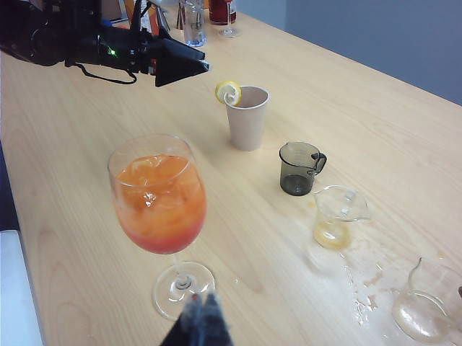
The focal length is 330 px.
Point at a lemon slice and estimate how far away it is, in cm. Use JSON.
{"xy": [227, 90], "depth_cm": 54.8}
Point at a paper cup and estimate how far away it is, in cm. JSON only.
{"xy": [246, 117], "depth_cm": 52.1}
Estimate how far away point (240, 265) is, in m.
0.407
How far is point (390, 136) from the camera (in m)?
0.595
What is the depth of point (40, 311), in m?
0.371
